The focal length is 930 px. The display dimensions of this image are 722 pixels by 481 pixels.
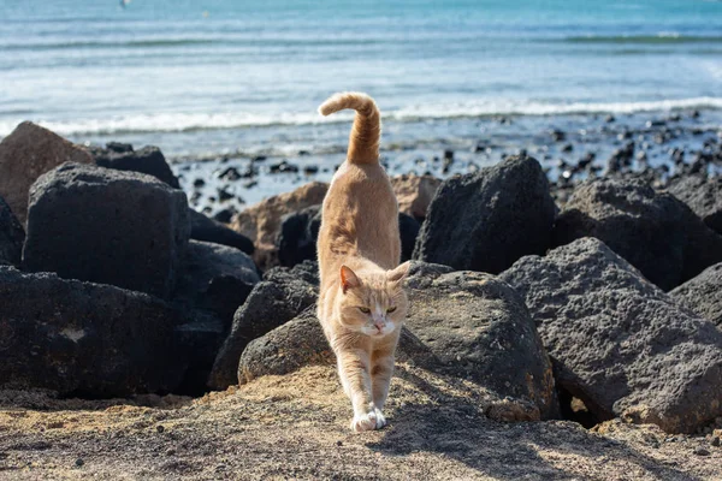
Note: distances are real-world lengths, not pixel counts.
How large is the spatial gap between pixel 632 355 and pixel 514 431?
1316mm

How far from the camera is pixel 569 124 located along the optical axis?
20.7 m

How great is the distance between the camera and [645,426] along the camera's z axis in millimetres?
5438

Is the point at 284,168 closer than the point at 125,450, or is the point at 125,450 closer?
the point at 125,450

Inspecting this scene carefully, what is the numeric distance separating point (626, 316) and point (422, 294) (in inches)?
52.6

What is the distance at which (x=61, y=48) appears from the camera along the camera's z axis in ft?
105

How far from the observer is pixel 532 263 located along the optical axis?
6750 millimetres

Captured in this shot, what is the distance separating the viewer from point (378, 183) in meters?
6.25

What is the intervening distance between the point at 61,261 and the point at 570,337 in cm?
397

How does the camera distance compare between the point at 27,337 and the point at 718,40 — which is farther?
the point at 718,40

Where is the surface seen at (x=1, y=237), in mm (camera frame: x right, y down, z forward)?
(-2956, -25, 7672)

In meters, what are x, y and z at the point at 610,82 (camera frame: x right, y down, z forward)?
(7.26, -4.60, 27.12)

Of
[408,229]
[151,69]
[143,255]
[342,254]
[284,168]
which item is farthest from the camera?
[151,69]

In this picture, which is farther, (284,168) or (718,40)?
(718,40)

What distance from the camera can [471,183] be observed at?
8320 mm

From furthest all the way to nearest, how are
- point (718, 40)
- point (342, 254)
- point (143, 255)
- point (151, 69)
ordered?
point (718, 40) → point (151, 69) → point (143, 255) → point (342, 254)

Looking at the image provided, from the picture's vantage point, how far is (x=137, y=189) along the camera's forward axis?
7523 mm

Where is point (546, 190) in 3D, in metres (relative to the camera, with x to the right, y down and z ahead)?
(1.63, -0.44, 8.18)

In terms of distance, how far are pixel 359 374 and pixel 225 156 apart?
12466 millimetres

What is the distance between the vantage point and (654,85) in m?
26.5

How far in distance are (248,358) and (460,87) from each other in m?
20.1

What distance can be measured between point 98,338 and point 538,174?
4015 mm

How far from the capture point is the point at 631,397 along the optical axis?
5.68 m
